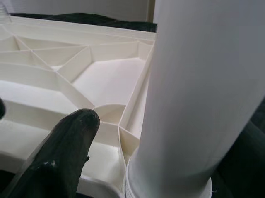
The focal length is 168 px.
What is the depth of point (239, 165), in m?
0.061
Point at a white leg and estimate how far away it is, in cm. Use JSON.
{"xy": [198, 94], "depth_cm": 4.9}
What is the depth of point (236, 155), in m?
0.062
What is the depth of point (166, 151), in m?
0.060
